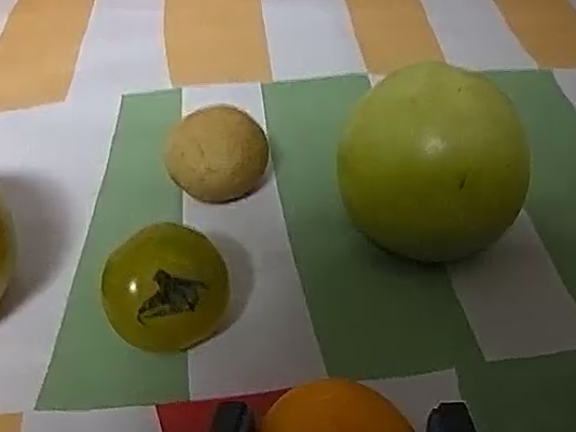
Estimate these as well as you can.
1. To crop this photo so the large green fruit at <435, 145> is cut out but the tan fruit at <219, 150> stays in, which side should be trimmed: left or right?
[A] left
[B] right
B
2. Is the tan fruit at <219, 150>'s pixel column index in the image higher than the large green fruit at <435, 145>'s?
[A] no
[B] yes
A
